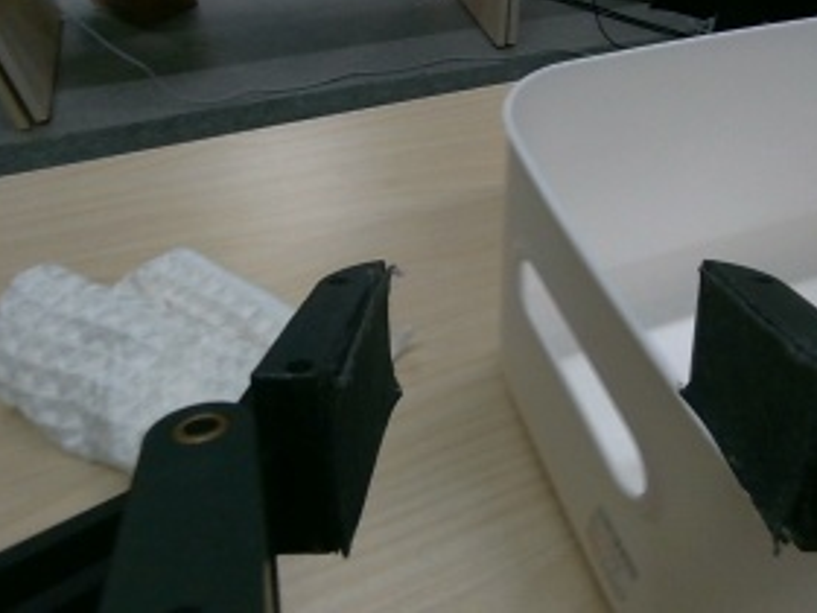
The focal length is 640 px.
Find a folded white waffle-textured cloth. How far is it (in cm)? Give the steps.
Pixel: (109, 342)
Opposite edges: (58, 441), (184, 248)
Size in pixels = sqrt((184 - 58)^2 + (441 - 248)^2) = 230 px
Real size ≈ 10.2 cm
Distance = focal length * real size / size in pixels = 640 * 10.2 / 230 = 28.4 cm
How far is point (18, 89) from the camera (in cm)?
130.5
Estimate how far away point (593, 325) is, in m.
0.184
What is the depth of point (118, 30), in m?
1.705
